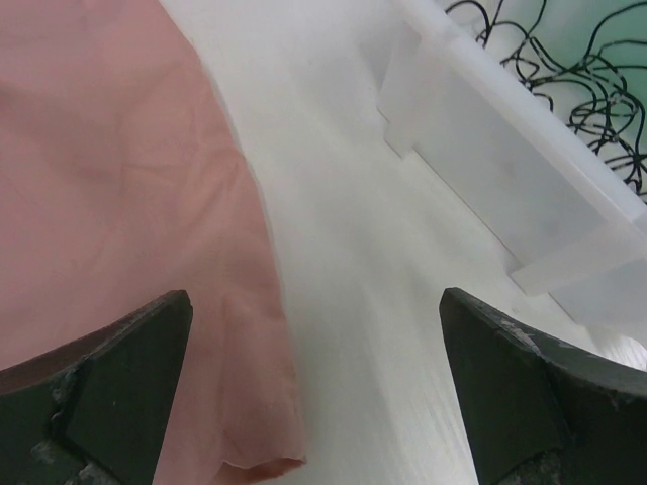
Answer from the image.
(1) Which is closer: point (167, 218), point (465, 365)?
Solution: point (465, 365)
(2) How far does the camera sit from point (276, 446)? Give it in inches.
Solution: ~6 inches
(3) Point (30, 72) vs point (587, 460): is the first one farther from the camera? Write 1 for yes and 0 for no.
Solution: 1
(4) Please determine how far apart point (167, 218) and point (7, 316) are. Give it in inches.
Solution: ~3 inches
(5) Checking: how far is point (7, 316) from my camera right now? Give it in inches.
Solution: ~7 inches
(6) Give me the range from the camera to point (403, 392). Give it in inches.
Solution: ~7 inches
